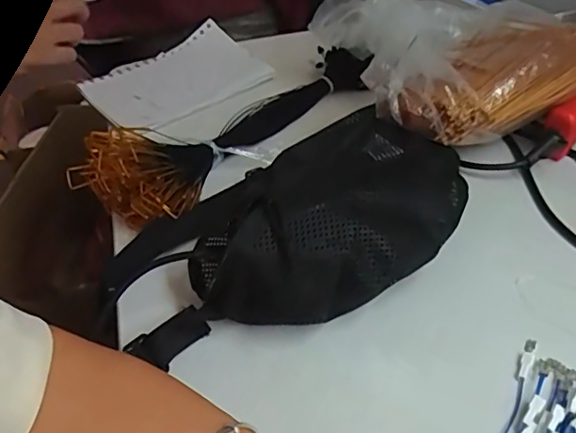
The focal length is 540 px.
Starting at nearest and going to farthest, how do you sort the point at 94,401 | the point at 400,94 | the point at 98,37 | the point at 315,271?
1. the point at 94,401
2. the point at 315,271
3. the point at 400,94
4. the point at 98,37

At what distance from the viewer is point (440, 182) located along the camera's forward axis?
43.2 centimetres

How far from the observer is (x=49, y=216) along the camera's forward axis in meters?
1.143

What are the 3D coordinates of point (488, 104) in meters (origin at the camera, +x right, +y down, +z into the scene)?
(0.173, -0.096, 0.462)

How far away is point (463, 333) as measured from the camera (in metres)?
0.378

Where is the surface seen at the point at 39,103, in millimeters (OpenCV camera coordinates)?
(-698, -318, 1507)

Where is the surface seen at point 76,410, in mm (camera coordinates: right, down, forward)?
(-110, 101, 280)

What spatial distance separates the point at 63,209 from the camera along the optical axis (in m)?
1.144

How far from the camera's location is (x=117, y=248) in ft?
1.523

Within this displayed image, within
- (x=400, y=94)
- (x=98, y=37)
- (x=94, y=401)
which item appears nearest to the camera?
(x=94, y=401)

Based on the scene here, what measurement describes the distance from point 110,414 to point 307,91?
1.423ft

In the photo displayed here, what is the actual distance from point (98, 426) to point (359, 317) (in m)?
0.190

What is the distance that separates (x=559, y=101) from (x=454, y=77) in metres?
0.103

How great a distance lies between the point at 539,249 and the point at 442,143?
4.86 inches

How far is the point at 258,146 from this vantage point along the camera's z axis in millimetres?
532

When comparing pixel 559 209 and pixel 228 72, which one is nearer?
pixel 559 209

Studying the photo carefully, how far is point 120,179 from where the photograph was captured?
17.29 inches

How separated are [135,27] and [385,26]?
1.951 feet

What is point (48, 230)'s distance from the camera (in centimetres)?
113.5

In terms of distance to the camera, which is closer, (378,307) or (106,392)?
(106,392)

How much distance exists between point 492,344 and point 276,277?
0.519 feet

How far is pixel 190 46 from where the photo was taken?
72.4cm

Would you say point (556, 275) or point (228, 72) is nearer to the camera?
point (556, 275)
